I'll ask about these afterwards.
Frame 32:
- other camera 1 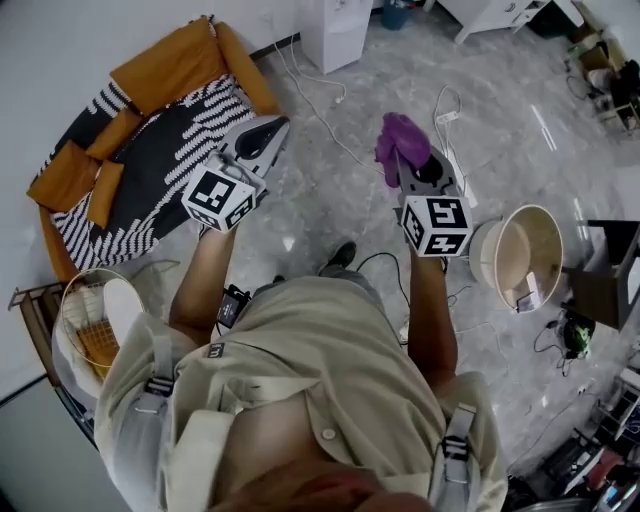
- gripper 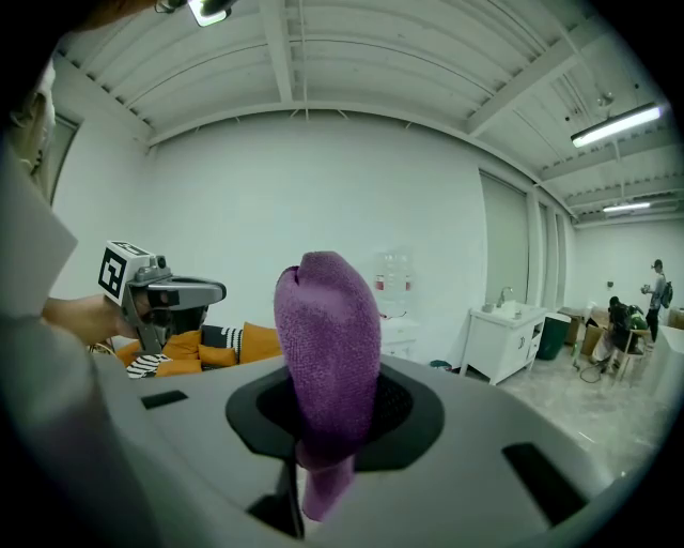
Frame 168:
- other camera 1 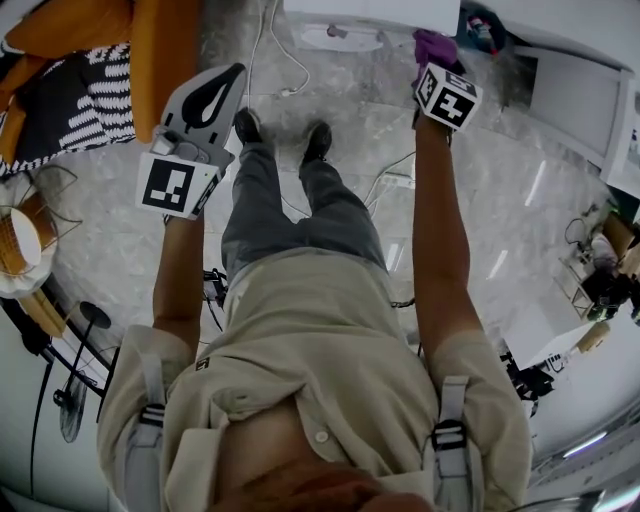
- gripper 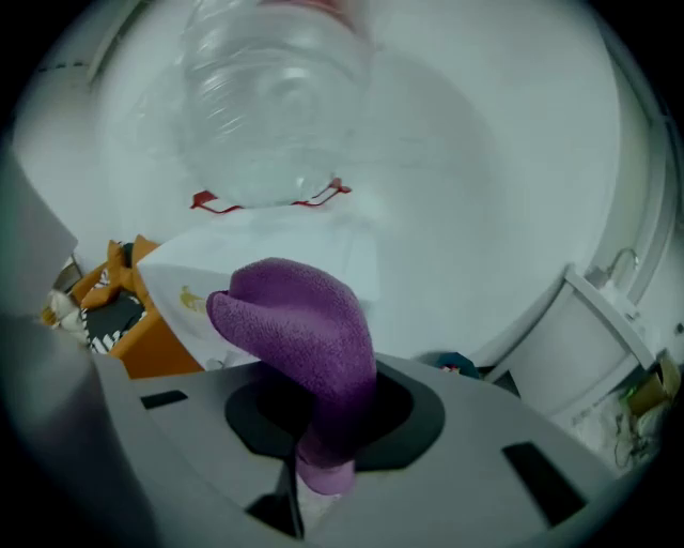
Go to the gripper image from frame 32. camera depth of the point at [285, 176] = 1.30 m
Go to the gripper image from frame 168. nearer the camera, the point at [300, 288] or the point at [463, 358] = The point at [300, 288]
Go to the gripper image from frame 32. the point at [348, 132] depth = 1.37 m
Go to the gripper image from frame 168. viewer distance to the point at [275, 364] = 0.06 m
